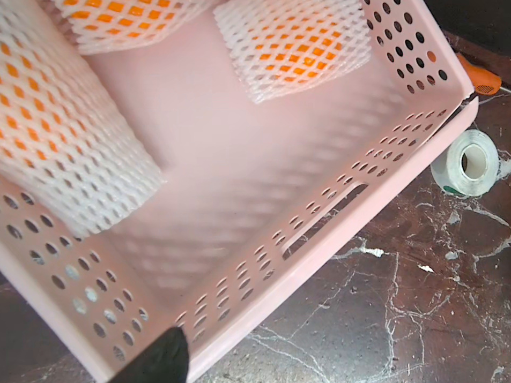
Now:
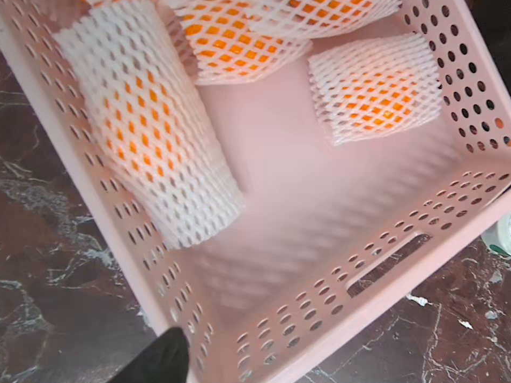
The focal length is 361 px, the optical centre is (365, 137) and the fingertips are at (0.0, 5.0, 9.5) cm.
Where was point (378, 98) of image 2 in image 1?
[294, 44]
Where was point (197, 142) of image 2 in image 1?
[86, 117]
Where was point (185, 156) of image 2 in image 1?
[70, 135]
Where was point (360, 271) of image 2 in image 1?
[298, 231]
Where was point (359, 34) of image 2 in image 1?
out of view
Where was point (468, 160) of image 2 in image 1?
[411, 103]
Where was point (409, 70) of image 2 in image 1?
[327, 10]
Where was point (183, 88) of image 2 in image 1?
[56, 58]
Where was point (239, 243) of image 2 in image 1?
[168, 221]
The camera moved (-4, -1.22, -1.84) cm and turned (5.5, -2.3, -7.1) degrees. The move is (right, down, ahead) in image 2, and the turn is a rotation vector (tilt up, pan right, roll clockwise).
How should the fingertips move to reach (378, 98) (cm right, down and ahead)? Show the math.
Same point in image 1: (294, 44)
Lens distortion: small
Corrected for the turn = (294, 44) rotated by (-5.5, 2.3, 7.1) degrees = (320, 74)
Shift in x = 320 - 378 = -58 px
Pixels from centre = 320 - 365 = -45 px
Depth = (focal length × move right - pixels from centre × move ahead) / shift = (361 × (-4) - (-45) × (-1.84)) / (-58) = (-1444 - 82.8) / (-58) = -1526.8 / (-58) = 26.3 cm
Right of the camera = (x - centre x) × depth / focal length = (378 - 365) × 26.3 / 361 = 0.9 cm
Down from the camera = (y - centre y) × depth / focal length = (98 - 137) × 26.3 / 361 = -2.8 cm
From the fingertips = (right, down, depth) - fingertips = (0.9, -2.8, 26.3) - (0.0, 5.0, 9.5) = (0.9, -7.8, 16.8) cm
Between the fingers? no
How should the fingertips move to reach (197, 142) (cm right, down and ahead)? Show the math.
Same point in image 1: (86, 117)
Lens distortion: small
Corrected for the turn = (86, 117) rotated by (-5.5, 2.3, 7.1) degrees = (112, 119)
Shift in x = 112 - 197 = -85 px
Pixels from centre = 112 - 365 = -253 px
Depth = (focal length × move right - pixels from centre × move ahead) / shift = (361 × (-4) - (-253) × (-1.84)) / (-85) = (-1444 - 465.52) / (-85) = -1909.52 / (-85) = 22.5 cm
Right of the camera = (x - centre x) × depth / focal length = (197 - 365) × 22.5 / 361 = -10.5 cm
Down from the camera = (y - centre y) × depth / focal length = (142 - 137) × 22.5 / 361 = 0.3 cm
From the fingertips = (right, down, depth) - fingertips = (-10.5, 0.3, 22.5) - (0.0, 5.0, 9.5) = (-10.5, -4.7, 13.0) cm
Between the fingers? no
